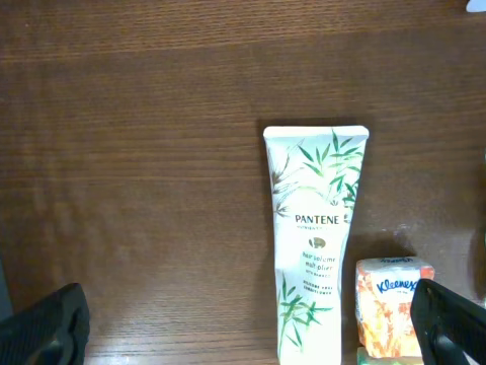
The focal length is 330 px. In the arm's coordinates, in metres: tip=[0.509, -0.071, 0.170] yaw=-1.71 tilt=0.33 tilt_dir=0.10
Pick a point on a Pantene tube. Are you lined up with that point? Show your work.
Pantene tube: pixel (315, 153)
Going straight down, the gripper lands at: (268, 195)
Gap right in the picture ≈ 0.034 m
Gap up in the picture ≈ 0.035 m
Picture right, in the arm's axes = (cos(yaw), sin(yaw)) = (cos(-1.71), sin(-1.71)) = (-0.139, -0.990)
Picture up, in the arm's axes = (-sin(yaw), cos(yaw)) = (0.990, -0.139)
Move = gap right × picture right + gap up × picture up = 0.034 × (-0.139, -0.990) + 0.035 × (0.990, -0.139) = (0.030, -0.039) m
New position = tip + move = (0.509, -0.071) + (0.030, -0.039) = (0.539, -0.110) m
Length of the move = √(0.030² + (-0.039)²) = 0.049 m
Lined up (within 0.02 m)? 0.049 ≥ 0.02, so no
